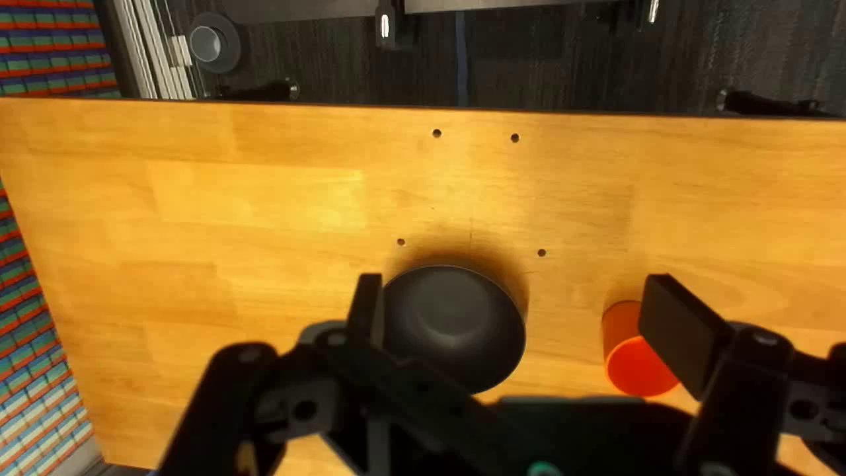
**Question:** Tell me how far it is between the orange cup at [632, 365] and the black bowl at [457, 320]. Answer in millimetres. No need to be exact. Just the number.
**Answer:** 200

